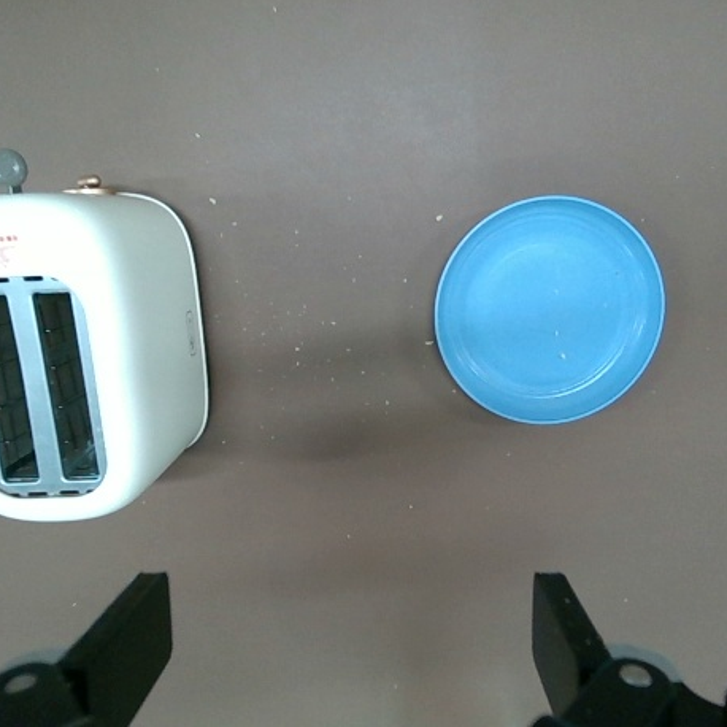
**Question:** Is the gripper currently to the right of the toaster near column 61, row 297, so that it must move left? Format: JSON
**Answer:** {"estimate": true}

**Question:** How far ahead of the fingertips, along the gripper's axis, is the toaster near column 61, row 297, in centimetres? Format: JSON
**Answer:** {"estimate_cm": 26.1}

